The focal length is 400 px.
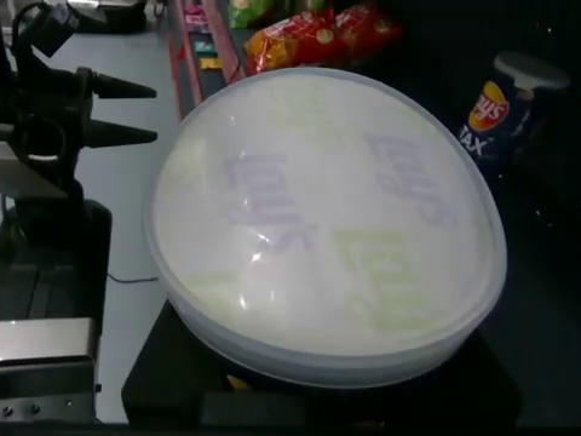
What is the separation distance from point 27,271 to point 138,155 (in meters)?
1.501

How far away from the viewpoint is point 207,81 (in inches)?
56.48

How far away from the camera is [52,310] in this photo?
0.420m

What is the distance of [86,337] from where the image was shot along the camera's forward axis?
0.411 meters

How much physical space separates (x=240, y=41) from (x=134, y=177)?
1079mm

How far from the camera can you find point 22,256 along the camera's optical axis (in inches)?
17.52

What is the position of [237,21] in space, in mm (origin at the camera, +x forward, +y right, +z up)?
(903, -124, 455)

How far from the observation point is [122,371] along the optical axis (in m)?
1.146

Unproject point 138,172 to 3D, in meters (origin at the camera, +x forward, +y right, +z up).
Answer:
(1.753, -0.696, 0.206)

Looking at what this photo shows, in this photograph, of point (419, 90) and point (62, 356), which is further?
point (419, 90)

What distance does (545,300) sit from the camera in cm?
45.1

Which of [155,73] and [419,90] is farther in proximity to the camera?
[155,73]

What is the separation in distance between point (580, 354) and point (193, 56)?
64.81 inches

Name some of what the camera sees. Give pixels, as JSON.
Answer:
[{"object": "pale lid", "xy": [327, 218]}]

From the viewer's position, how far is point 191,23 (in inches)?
73.45

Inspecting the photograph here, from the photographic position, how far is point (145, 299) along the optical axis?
4.325 feet

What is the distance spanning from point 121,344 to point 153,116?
128.6cm

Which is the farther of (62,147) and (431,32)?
(431,32)
